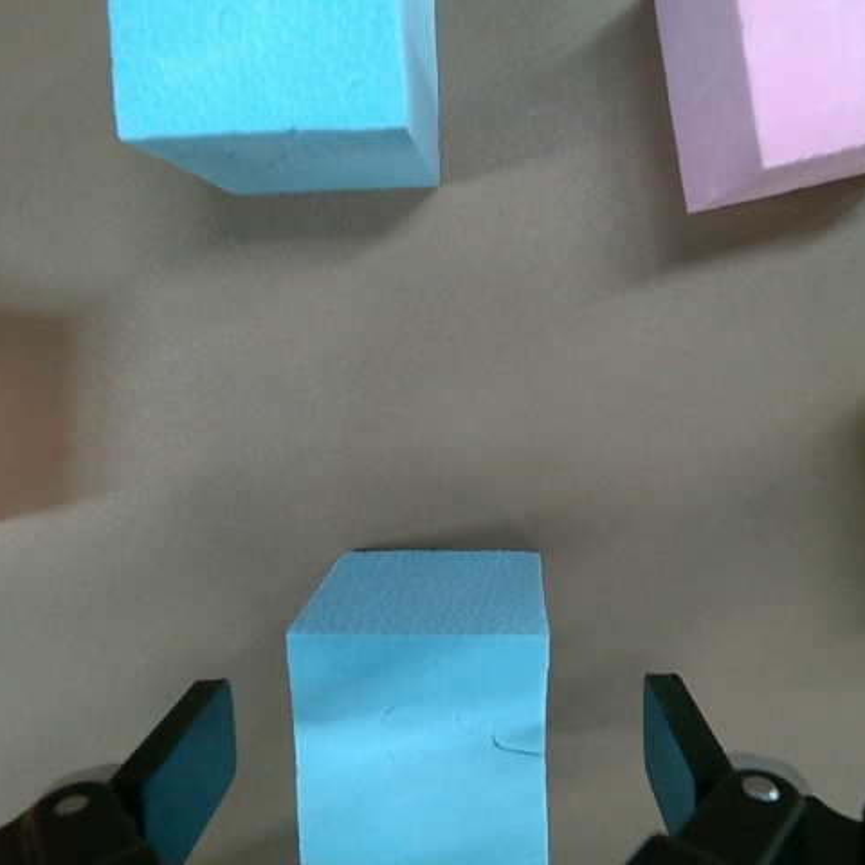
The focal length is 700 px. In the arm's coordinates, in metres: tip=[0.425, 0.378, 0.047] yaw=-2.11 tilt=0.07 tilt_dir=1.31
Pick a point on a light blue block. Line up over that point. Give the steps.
Light blue block: pixel (420, 710)
Going straight down, the gripper lands at: (439, 689)
Offset right in the image ≈ -0.004 m
Offset up in the image ≈ 0.000 m
Image right, in the arm's axes = (cos(yaw), sin(yaw)) = (cos(-2.11), sin(-2.11)) = (-0.513, -0.858)
Image up, in the arm's axes = (-sin(yaw), cos(yaw)) = (0.858, -0.513)
Move = offset right × image right + offset up × image up = -0.004 × (-0.513, -0.858) + 0.000 × (0.858, -0.513) = (0.002, 0.003) m
New position = tip + move = (0.425, 0.378) + (0.002, 0.003) = (0.427, 0.381) m
Length of the move = √(0.002² + 0.003²) = 0.004 m
Lined up to begin with (within 0.02 m)? 0.004 < 0.02, so yes
